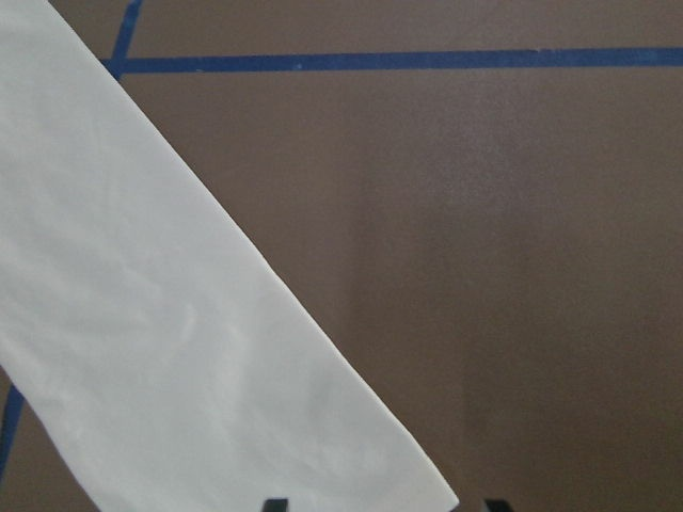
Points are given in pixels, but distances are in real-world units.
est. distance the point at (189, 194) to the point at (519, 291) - 15.9 centimetres
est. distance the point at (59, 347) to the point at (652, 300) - 25.8 centimetres
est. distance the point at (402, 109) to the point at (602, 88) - 9.0 centimetres
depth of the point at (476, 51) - 23.8 centimetres
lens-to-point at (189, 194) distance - 24.1 centimetres
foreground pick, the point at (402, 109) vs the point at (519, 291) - the point at (519, 291)
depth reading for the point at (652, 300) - 19.5 centimetres
